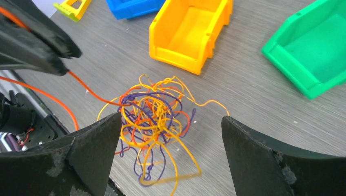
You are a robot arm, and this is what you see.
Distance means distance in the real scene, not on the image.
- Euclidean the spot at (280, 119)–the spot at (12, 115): 0.550 metres
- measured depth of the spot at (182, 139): 0.340 metres
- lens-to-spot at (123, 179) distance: 0.344 metres
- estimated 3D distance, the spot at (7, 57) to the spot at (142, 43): 0.369 metres
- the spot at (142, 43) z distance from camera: 0.440 metres
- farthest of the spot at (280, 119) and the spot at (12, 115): The spot at (12, 115)
